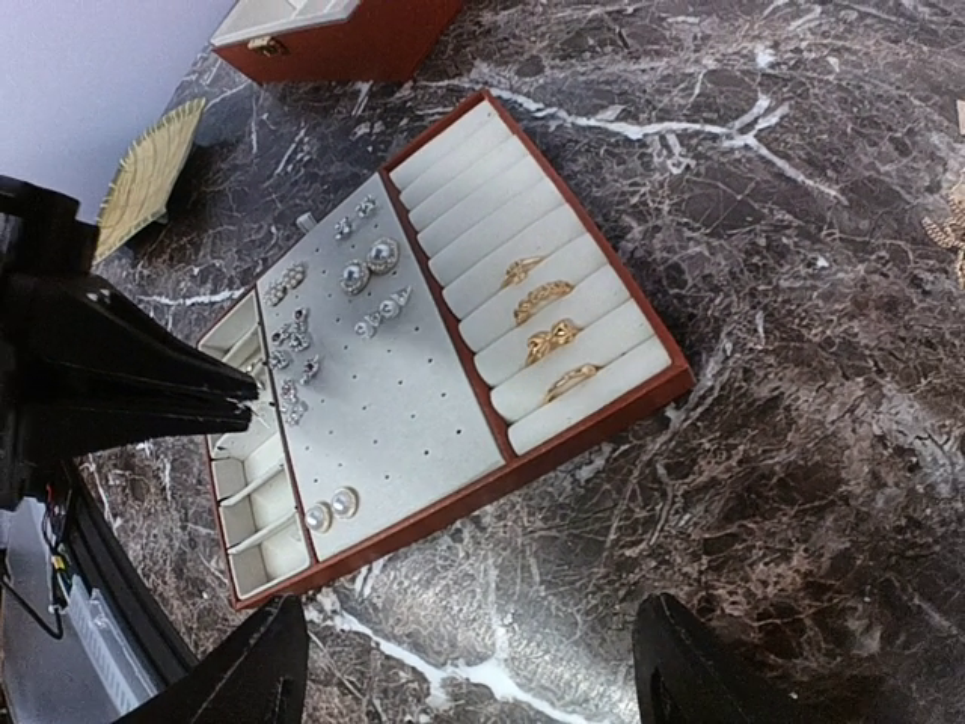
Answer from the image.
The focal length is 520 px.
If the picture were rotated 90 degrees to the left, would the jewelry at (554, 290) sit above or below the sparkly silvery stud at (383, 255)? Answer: above
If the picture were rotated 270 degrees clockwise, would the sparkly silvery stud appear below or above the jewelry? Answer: below
